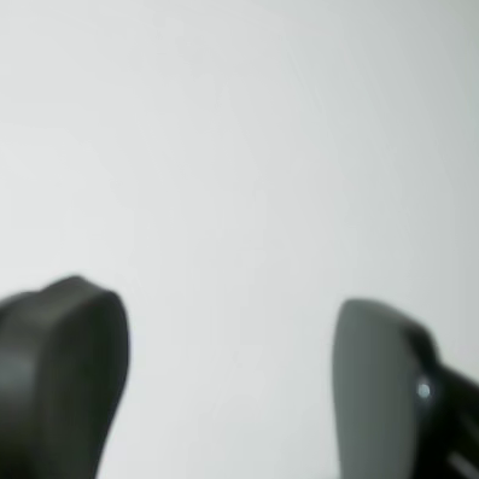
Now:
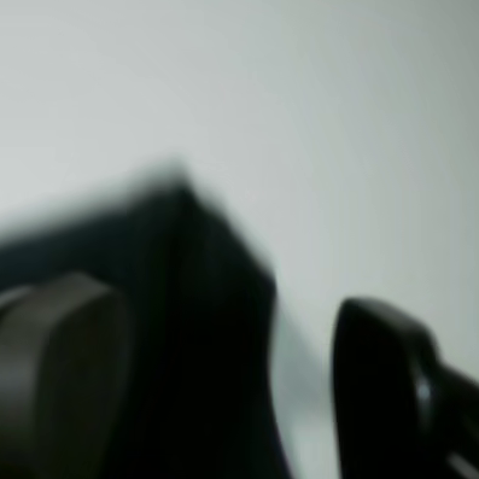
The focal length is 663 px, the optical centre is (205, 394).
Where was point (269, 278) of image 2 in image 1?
out of view
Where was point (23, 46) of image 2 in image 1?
[224, 345]
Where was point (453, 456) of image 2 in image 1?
on the gripper
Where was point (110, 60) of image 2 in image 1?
[300, 360]
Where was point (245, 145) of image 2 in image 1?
hidden
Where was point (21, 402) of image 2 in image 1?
on the gripper
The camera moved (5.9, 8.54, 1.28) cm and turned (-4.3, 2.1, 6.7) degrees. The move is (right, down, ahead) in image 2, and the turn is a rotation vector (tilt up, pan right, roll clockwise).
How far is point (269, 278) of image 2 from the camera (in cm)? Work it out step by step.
Same point in image 1: out of view, so can't triangulate
Depth ≈ 23.5 cm
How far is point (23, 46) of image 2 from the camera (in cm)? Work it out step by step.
Same point in image 1: (224, 345)
Lens distortion: small
Corrected for the turn = (224, 345) rotated by (4.3, -2.1, -6.7) degrees = (191, 294)
Disparity in y = 294 - 46 = 248 px
Pixels from centre = 294 - 394 = -100 px
Depth = (focal length × move down - pixels from centre × move ahead) / disparity = (663 × 8.54 - (-100) × 1.28) / 248 = (5662.02 - (-128)) / 248 = 5790.02 / 248 = 23.3 cm
